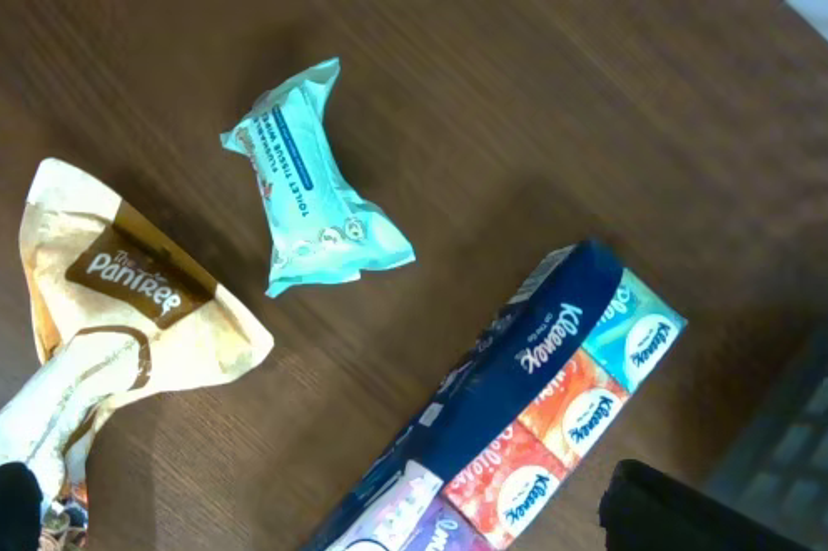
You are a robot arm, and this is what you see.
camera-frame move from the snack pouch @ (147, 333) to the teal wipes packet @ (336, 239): 9.4 centimetres right, 4.8 centimetres up and 1.3 centimetres forward
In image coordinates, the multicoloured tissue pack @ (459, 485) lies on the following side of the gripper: right.
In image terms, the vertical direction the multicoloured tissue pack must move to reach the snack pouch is up.
